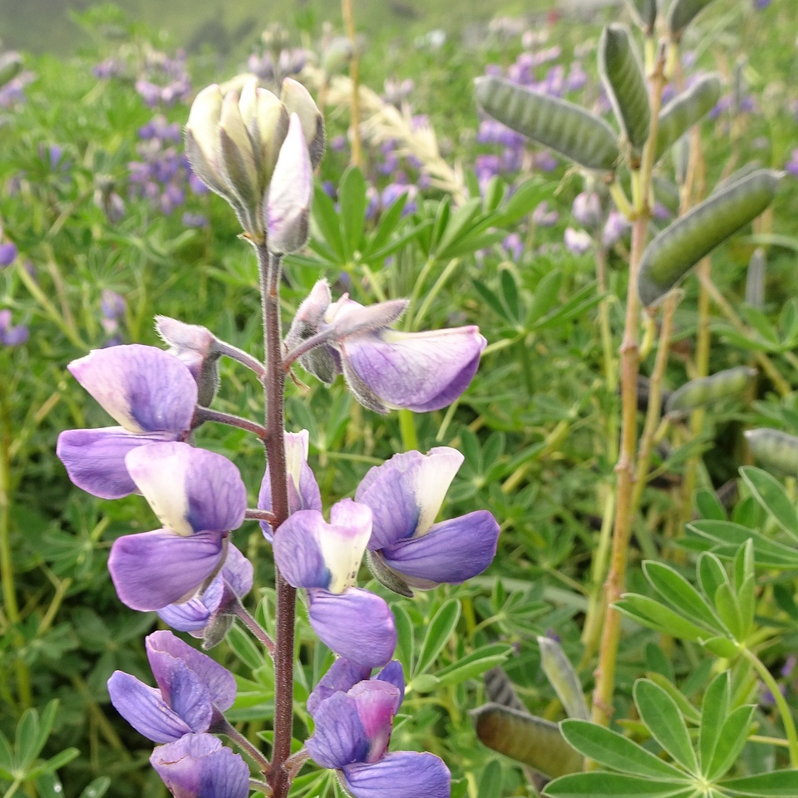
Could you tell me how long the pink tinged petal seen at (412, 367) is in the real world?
My estimate is 1.6 cm.
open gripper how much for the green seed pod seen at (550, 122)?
Something like 0.9 cm.
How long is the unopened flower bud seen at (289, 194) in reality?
close to 1.6 cm
